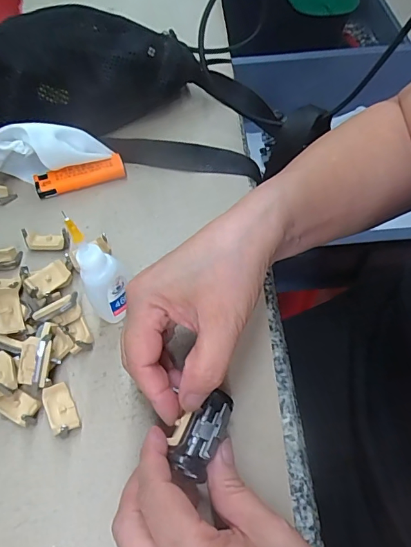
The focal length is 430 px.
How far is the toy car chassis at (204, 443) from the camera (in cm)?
23.5
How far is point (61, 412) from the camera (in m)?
0.269
